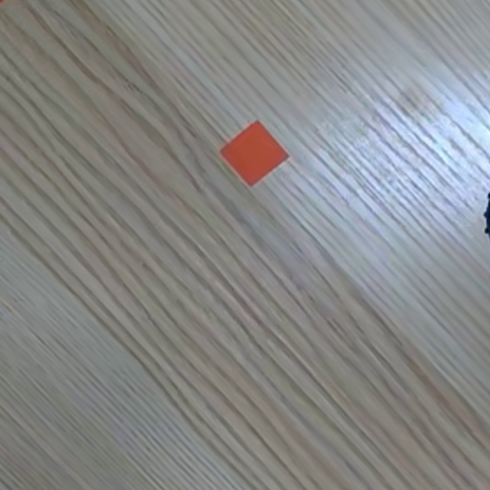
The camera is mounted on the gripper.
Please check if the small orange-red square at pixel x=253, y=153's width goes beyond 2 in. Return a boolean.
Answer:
false
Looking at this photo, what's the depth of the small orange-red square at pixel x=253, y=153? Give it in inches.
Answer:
10.6 in
